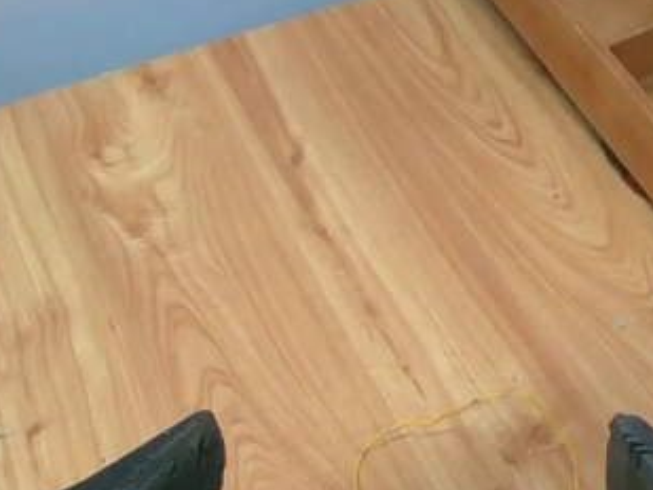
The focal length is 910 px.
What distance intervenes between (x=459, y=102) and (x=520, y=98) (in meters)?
0.037

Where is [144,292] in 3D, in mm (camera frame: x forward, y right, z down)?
(465, -88, 24)

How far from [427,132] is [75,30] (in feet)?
0.747

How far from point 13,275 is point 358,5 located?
0.272 metres

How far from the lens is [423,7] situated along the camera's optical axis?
591mm

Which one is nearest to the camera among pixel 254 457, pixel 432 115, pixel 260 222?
pixel 254 457

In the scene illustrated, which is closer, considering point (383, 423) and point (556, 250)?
point (383, 423)

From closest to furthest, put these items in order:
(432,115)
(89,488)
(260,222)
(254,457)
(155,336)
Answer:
(89,488) < (254,457) < (155,336) < (260,222) < (432,115)

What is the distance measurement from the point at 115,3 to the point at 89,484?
1.680ft

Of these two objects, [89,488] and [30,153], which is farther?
[30,153]

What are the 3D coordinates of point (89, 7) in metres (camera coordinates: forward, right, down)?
(0.582, -0.139, -0.141)

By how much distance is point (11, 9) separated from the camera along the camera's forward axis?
56.7 cm

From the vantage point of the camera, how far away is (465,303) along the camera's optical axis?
44.6 cm

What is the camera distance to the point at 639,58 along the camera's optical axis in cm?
48.1

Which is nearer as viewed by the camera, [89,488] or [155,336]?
[89,488]

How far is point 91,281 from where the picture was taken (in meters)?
0.472

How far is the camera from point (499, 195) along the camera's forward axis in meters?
0.489

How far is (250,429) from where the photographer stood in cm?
41.2

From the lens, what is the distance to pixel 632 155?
1.527 feet

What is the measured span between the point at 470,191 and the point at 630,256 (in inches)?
3.67

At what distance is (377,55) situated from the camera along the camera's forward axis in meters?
0.565

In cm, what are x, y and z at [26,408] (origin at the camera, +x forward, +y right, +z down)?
(42.9, -13.4, 7.5)

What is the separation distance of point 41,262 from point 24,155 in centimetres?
8.0
